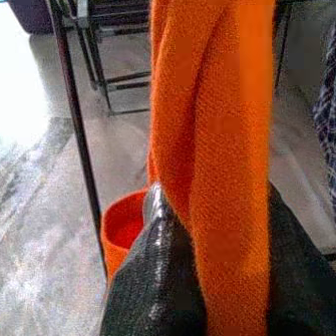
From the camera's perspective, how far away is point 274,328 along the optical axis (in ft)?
0.185

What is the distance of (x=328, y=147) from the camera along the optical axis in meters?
0.367

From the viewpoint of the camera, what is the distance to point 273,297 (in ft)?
0.190

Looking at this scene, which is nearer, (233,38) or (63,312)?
(233,38)

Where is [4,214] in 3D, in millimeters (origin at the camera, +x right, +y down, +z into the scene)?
(-436, 124, 1092)

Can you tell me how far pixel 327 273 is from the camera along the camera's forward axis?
0.062 meters

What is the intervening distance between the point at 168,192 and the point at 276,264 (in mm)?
20

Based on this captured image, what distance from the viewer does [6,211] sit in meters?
1.101

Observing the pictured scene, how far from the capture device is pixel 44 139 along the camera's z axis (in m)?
1.308

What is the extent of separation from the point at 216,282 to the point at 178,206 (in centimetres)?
1.4

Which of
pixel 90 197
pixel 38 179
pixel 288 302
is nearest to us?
pixel 288 302

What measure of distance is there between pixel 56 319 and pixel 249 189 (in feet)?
2.987

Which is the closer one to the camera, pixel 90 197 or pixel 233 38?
pixel 233 38

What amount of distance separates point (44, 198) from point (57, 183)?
0.064 m

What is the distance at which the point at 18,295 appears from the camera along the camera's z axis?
91.6cm

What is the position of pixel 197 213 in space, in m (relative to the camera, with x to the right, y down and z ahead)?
(0.004, 0.006, 0.058)

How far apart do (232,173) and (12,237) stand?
107.3 cm

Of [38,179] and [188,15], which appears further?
[38,179]

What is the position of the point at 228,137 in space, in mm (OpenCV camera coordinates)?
(8, -4, 56)

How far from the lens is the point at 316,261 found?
0.064 m

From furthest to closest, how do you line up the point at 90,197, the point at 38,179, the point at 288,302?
the point at 38,179, the point at 90,197, the point at 288,302

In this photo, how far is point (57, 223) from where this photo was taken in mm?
1058

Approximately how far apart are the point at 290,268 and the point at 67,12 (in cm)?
68.1
